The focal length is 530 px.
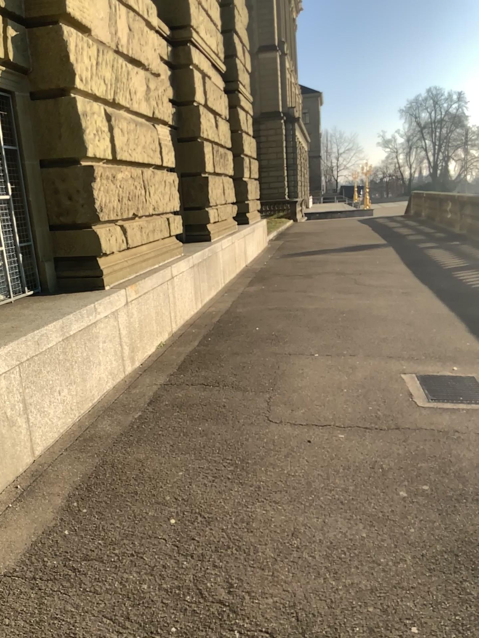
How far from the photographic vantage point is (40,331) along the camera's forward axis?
10.4 ft

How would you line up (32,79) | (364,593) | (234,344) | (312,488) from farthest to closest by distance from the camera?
1. (234,344)
2. (32,79)
3. (312,488)
4. (364,593)

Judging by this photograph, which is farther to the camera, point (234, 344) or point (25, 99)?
point (234, 344)

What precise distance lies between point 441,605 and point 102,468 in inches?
70.7

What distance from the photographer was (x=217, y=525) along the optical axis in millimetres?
2373

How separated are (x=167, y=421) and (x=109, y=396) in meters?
0.63

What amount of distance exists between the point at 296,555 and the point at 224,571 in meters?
0.30

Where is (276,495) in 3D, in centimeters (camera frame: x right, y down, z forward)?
(19, 91, 259)

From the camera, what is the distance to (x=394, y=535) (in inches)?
90.0

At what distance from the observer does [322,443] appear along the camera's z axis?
3.10 metres

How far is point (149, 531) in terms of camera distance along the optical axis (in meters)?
2.35

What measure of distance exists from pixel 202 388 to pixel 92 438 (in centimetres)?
99

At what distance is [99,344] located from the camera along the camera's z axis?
12.4ft

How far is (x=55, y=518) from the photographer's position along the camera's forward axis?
2467 millimetres

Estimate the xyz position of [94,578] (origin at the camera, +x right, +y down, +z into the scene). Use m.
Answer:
(-0.57, 1.05, 2.08)

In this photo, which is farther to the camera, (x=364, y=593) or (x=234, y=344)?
(x=234, y=344)

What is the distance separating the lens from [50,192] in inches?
167

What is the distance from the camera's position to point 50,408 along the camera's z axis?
10.4 ft

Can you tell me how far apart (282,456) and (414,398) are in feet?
3.94

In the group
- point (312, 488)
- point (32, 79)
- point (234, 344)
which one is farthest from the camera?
point (234, 344)

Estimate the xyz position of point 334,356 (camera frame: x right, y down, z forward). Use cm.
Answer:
(83, 39, 457)

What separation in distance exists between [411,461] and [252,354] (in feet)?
6.67

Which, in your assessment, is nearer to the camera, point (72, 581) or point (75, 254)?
point (72, 581)
